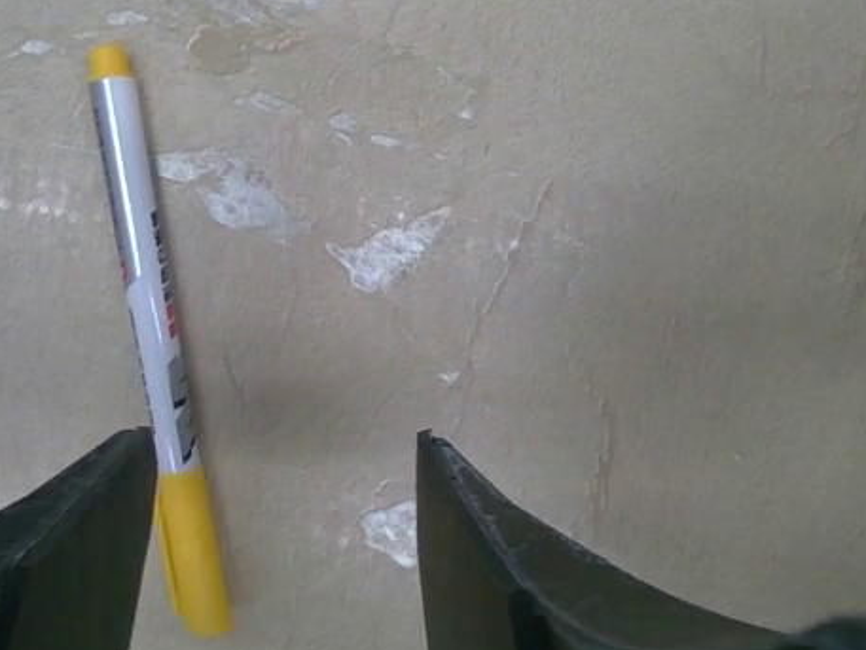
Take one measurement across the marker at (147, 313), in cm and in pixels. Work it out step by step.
True size ≈ 14.1 cm
Edge pixels: (100, 47), (204, 635)
Apparent size = sqrt((204 - 100)^2 + (635 - 47)^2) = 597 px
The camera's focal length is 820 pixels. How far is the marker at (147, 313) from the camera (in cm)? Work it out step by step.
Distance from the camera = focal length * true size / apparent size = 820 * 14.1 / 597 = 19.4 cm
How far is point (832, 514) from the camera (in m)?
0.212
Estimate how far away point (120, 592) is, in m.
0.113
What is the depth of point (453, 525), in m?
0.105
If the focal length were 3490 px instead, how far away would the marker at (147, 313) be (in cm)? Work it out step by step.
Distance from the camera = focal length * true size / apparent size = 3490 * 14.1 / 597 = 82.4 cm
